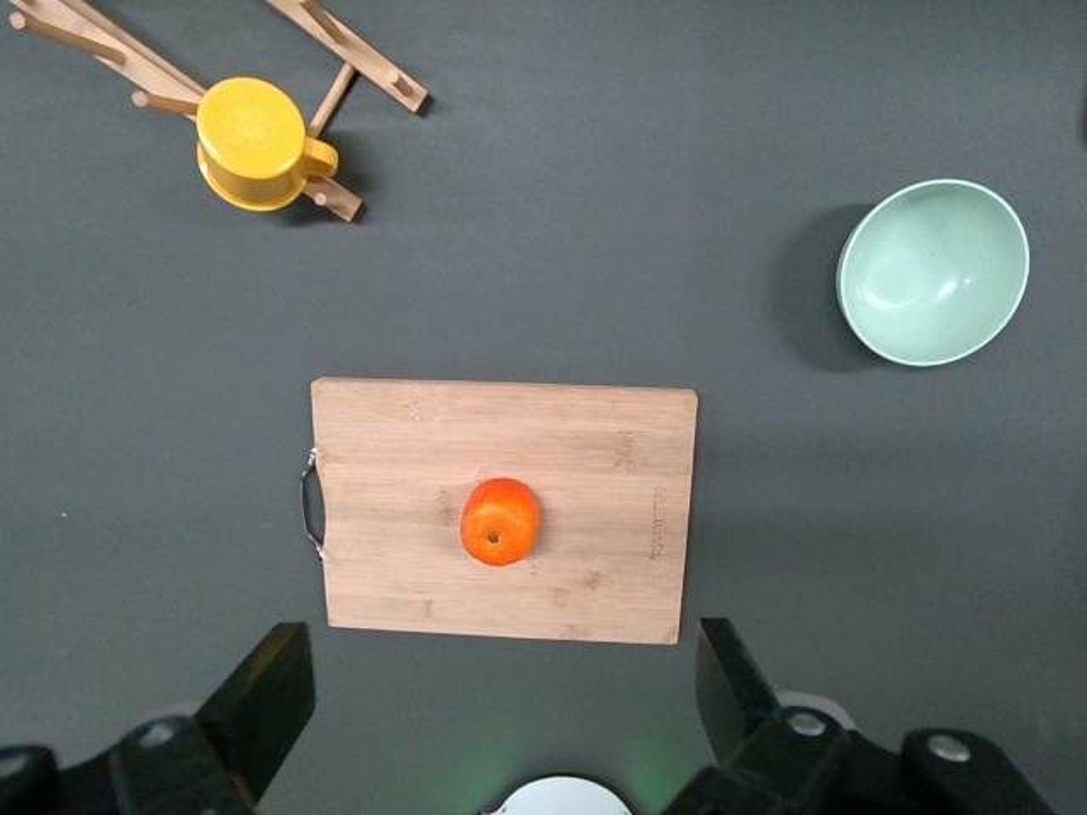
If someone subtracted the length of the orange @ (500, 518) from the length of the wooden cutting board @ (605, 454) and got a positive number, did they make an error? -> No
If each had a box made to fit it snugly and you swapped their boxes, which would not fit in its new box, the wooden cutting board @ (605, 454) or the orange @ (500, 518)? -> The wooden cutting board
